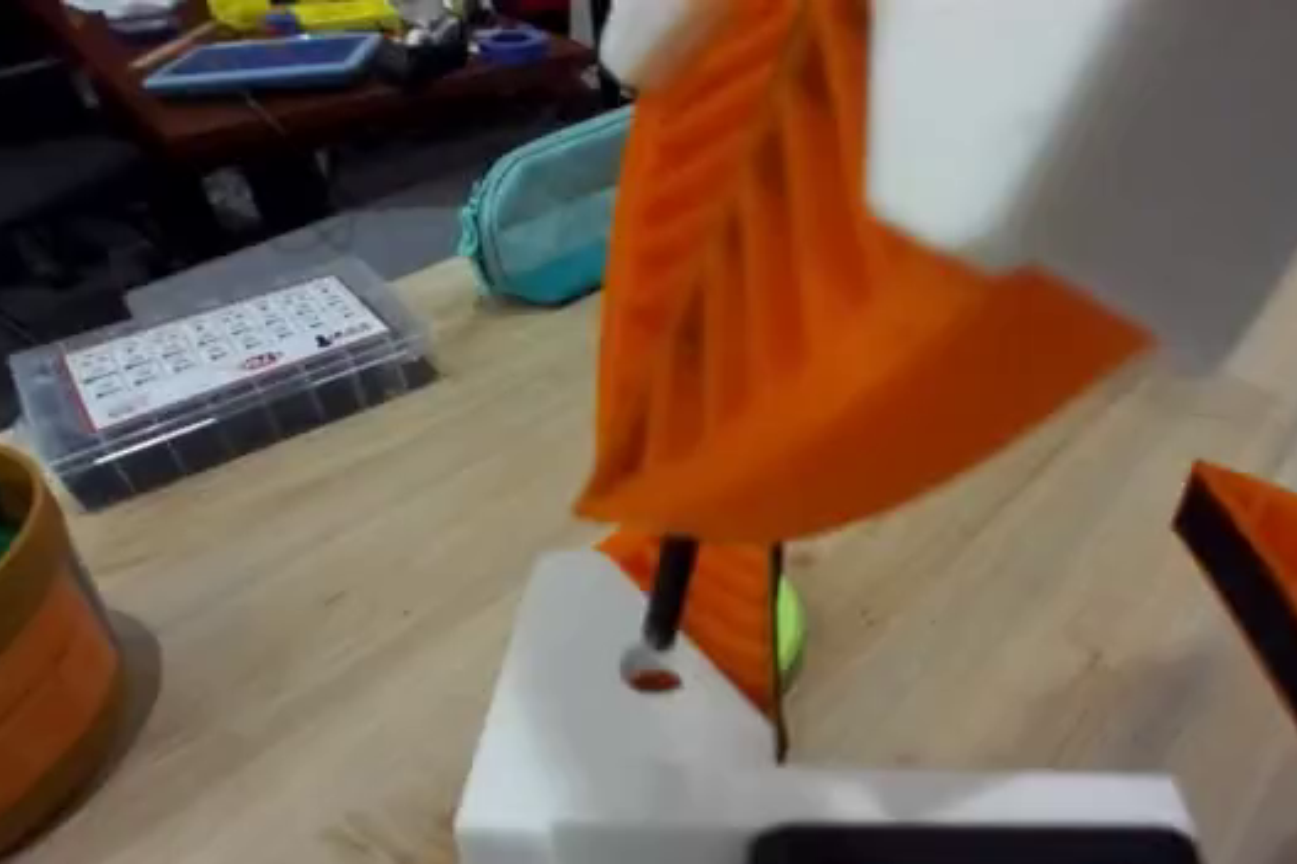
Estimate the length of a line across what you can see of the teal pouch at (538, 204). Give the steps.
Physical size ≈ 11.1 cm
Edges: (521, 300), (551, 133)
Size in the image = √((551 - 521)² + (300 - 133)²) = 170 px
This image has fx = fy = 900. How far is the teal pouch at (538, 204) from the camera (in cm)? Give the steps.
Depth = focal length × physical size / size in the image = 900 × 11.1 / 170 = 58.8 cm
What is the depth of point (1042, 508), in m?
0.44
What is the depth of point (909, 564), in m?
0.41
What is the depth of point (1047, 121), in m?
0.06
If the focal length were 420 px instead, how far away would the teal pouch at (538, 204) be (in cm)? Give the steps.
Depth = focal length × physical size / size in the image = 420 × 11.1 / 170 = 27.4 cm
